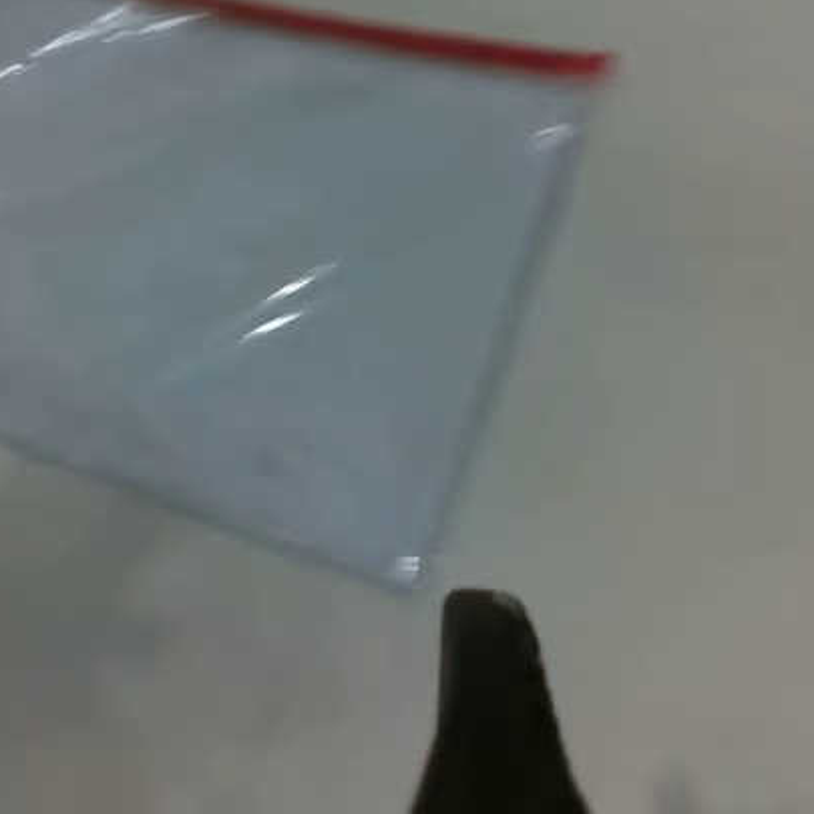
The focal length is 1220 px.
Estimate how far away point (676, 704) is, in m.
0.406
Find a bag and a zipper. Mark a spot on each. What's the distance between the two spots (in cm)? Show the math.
Bag: at (204, 254), depth ≈ 51.9 cm
Zipper: at (284, 15), depth ≈ 55.1 cm
Gap in the image plane ≈ 11.5 cm
Depth gap = 55.1 - 51.9 = 3.2 cm
Total distance = √(gap in the image plane² + depth gap²) = √(11.5² + 3.2²) = 11.9 cm
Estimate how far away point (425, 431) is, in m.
0.463
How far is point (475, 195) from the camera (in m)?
0.493
